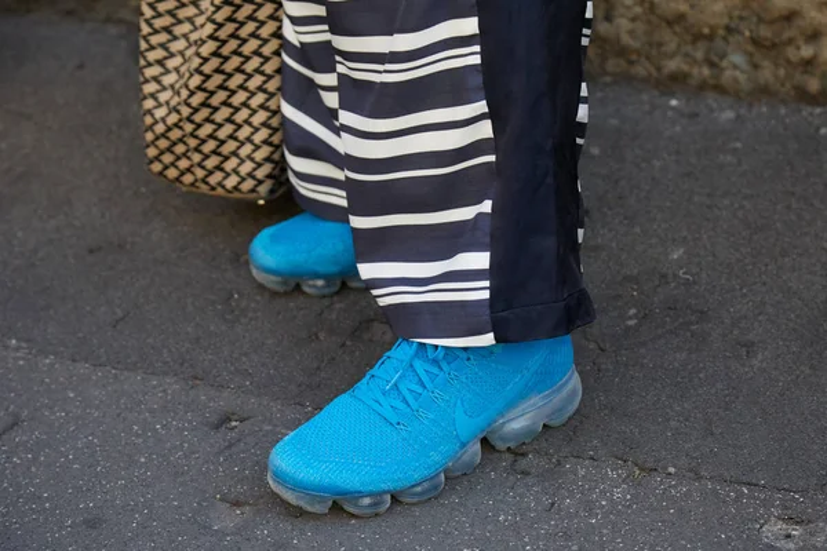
Distance, the surface at (655, 409) to the surface at (450, 47)?

~0.36 m

How far is the nike swoosh logo from me, looking through this camera?

~1.50 m

Looking at this photo, is the surface at (474, 18) or the knitted sneaker upper near (305, 248) farther from where the picture was taken?

The knitted sneaker upper near (305, 248)

Find the depth of the blue nike sneaker near (422, 422).

~1.47 m

